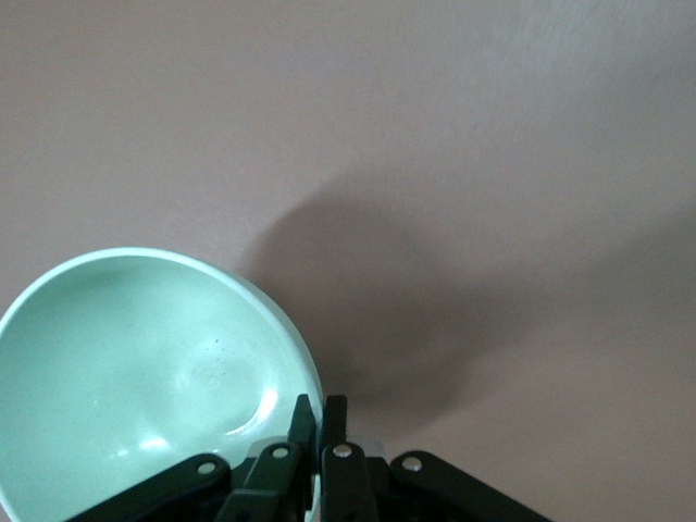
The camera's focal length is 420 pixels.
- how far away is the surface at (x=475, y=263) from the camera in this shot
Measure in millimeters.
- The camera is 208 millimetres from the surface at (x=475, y=263).
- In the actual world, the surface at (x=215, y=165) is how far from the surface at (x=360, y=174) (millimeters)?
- Around 82 millimetres.
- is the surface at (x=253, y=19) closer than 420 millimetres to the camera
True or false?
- True
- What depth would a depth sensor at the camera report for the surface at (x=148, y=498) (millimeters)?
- 97 millimetres or so.
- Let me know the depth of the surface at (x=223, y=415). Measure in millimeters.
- I'd estimate 189 millimetres.
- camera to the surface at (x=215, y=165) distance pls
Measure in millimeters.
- Roughly 232 millimetres from the viewpoint.
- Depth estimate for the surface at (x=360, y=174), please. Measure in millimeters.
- The surface at (x=360, y=174) sits about 214 millimetres away.
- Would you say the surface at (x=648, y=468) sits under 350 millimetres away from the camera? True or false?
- True
